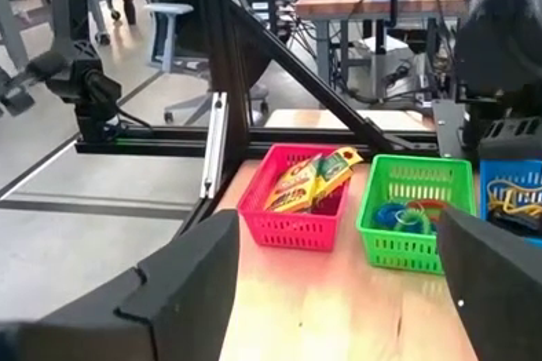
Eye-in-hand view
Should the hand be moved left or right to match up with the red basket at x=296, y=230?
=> left
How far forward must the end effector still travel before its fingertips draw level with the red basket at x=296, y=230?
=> approximately 32.4 cm
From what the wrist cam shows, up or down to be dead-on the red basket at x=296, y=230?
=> down
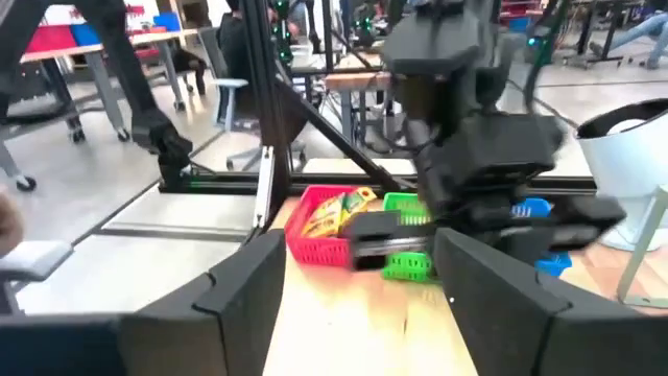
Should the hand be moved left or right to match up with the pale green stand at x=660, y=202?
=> right
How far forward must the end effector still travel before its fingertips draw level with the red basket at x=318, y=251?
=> approximately 32.4 cm
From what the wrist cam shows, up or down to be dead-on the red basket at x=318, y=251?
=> down
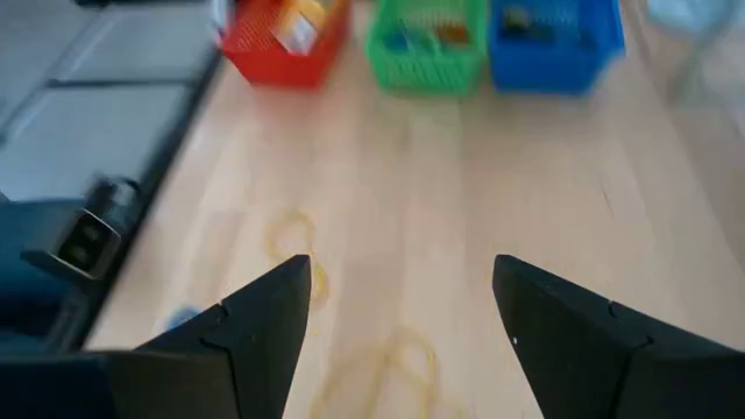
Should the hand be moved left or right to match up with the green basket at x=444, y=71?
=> right
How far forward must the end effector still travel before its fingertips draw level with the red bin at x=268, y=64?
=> approximately 33.8 cm
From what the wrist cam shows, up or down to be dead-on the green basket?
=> up
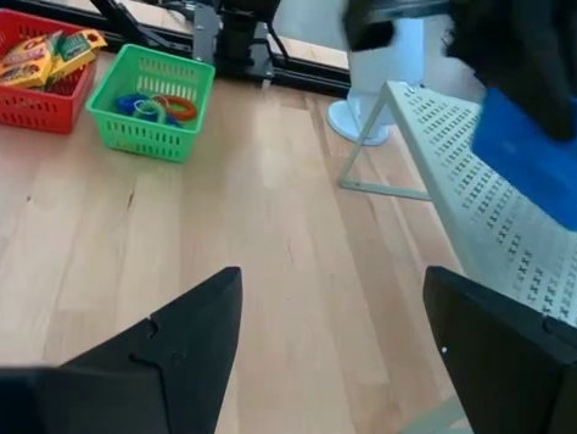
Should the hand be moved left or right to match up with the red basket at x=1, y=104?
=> left
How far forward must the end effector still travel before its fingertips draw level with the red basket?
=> approximately 31.5 cm
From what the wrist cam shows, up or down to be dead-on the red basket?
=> up
